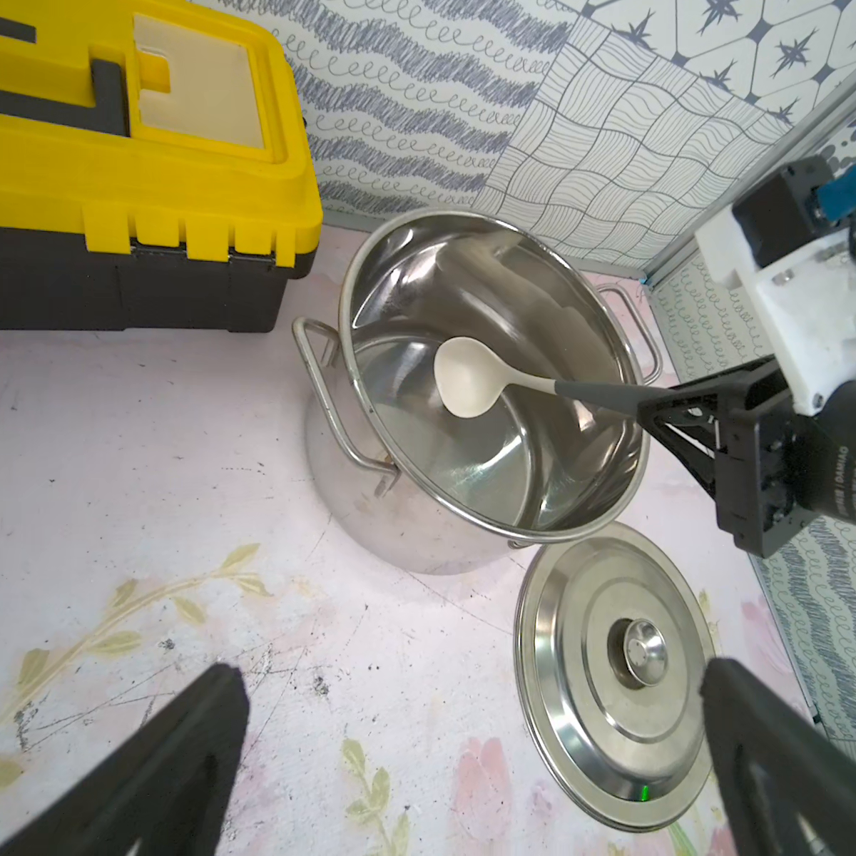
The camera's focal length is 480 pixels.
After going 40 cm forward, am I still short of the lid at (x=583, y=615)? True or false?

False

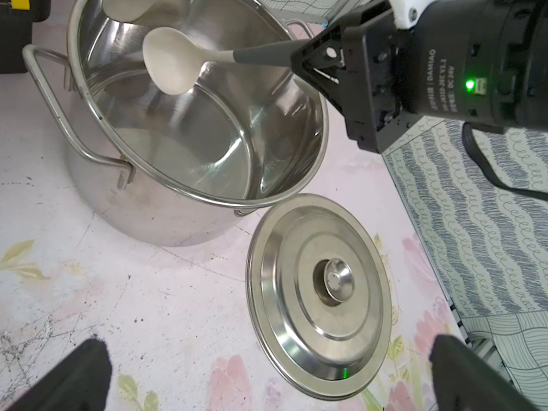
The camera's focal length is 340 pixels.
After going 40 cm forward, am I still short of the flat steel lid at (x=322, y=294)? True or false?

False

